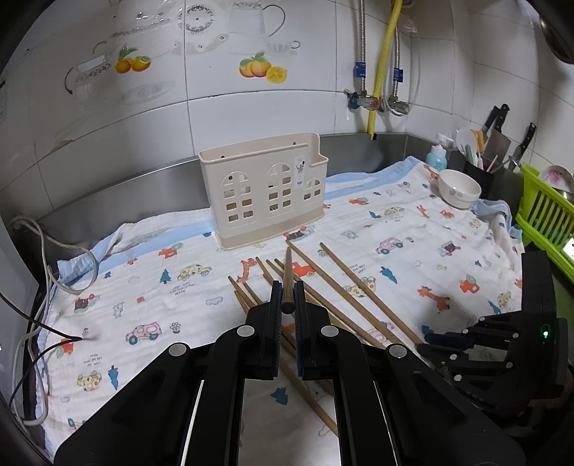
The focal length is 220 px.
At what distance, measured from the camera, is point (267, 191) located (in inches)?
11.92

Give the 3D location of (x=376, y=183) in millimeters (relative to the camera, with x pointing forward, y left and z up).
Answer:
(521, -219, 123)

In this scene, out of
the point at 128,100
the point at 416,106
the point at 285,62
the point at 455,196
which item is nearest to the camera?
the point at 128,100

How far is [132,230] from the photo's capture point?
320 mm

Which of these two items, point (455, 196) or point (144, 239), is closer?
point (144, 239)

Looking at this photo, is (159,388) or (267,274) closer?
(159,388)

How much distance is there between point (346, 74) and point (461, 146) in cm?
37.7

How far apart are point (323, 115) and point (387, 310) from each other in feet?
1.397

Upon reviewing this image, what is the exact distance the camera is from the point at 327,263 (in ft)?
0.995

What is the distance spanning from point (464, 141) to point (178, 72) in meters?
0.707

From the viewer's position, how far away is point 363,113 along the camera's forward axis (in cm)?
50.6

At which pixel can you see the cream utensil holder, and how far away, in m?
[264, 186], 0.296 m

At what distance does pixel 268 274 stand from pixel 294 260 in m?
0.045

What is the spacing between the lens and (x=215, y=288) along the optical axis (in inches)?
10.49

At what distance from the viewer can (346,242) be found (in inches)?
13.28

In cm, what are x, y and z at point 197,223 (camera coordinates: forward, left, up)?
(37.1, 16.3, 1.4)

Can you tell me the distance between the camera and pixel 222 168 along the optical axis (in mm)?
255

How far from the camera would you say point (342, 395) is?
0.165 feet
